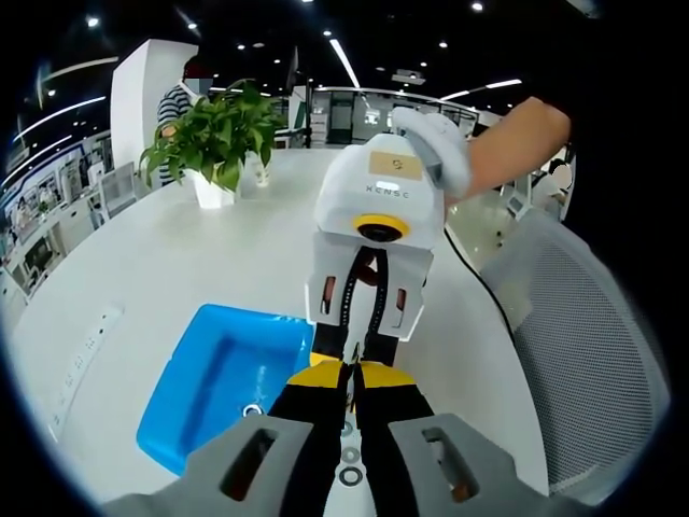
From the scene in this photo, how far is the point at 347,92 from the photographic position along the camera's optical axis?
15.838 ft

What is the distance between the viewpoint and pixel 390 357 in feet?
0.475

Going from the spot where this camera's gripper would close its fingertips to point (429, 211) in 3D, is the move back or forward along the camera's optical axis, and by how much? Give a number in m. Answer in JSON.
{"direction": "back", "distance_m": 0.018}

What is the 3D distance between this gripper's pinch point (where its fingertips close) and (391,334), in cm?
4.1

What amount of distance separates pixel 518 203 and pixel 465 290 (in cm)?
219.0

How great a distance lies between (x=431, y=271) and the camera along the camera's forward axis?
14.01 inches

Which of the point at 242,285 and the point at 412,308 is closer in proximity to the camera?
the point at 412,308

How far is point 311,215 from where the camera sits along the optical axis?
0.512 metres

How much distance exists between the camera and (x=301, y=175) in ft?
2.779

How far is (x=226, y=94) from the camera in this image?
1.327 ft

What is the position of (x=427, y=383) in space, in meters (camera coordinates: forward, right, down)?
(0.196, 0.080, 0.127)

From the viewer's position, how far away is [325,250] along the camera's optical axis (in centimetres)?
16.1

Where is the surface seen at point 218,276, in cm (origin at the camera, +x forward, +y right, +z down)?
(31.4, -20.5, 2.7)

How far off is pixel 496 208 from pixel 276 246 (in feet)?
13.475

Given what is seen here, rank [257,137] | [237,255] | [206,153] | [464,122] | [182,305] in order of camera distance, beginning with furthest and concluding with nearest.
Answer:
[464,122] > [257,137] > [206,153] > [237,255] > [182,305]

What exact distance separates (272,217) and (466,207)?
3390 millimetres

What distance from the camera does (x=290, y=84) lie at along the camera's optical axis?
1.346 m

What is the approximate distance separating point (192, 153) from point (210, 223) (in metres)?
0.175

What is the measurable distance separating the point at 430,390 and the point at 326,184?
20.9cm

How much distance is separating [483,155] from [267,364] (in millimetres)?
312

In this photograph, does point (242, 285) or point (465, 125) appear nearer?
point (242, 285)

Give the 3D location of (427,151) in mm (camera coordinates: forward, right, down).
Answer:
(104, 41, -56)

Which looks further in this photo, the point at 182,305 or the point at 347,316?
the point at 182,305

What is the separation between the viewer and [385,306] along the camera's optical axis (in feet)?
0.496

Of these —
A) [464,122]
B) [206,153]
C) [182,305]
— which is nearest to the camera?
[182,305]

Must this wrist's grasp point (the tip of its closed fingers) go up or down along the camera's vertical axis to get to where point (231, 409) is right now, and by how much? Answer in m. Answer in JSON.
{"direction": "down", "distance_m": 0.081}

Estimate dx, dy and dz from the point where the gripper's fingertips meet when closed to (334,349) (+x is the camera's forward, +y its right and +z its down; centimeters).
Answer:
(3.2, -1.3, 0.4)
